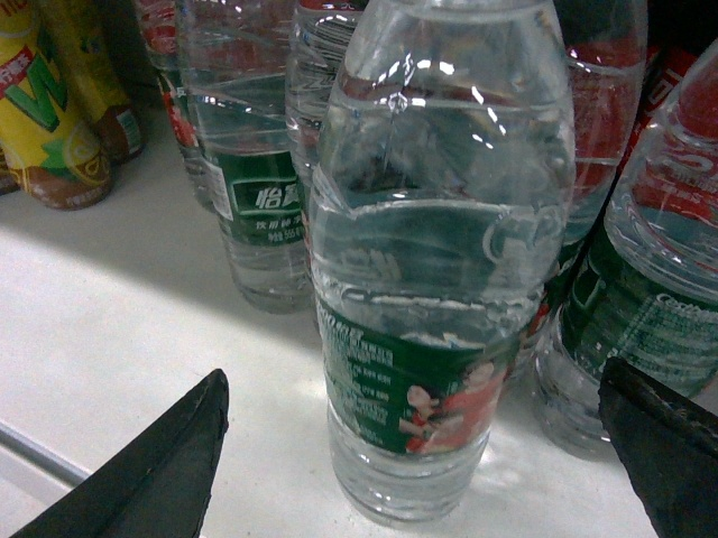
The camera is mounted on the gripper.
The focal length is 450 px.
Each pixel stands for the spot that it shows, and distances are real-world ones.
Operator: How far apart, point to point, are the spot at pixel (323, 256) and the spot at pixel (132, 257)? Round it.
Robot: 28 cm.
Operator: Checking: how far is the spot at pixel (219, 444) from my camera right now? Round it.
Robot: 9 cm.
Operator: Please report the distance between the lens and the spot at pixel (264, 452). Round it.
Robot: 22 cm.
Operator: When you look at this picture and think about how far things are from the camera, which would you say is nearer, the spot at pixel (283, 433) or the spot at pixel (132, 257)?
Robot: The spot at pixel (283, 433).
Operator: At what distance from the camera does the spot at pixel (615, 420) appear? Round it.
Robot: 9 cm.
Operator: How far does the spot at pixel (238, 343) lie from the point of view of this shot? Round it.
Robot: 27 cm.
